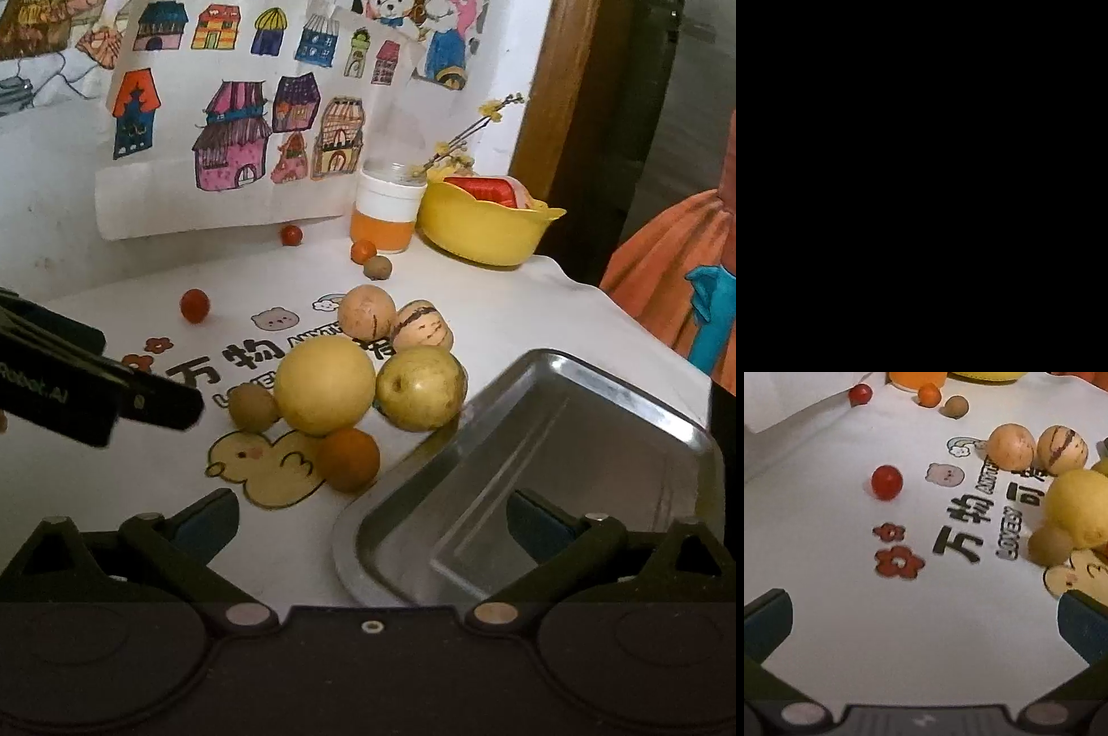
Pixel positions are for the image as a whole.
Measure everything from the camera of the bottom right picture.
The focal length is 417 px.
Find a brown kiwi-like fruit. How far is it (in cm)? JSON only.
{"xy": [1051, 544], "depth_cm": 26.3}
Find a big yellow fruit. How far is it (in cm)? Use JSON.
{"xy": [1082, 508], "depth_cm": 26.8}
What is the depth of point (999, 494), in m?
0.34
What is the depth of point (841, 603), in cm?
22.0
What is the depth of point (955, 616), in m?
0.23
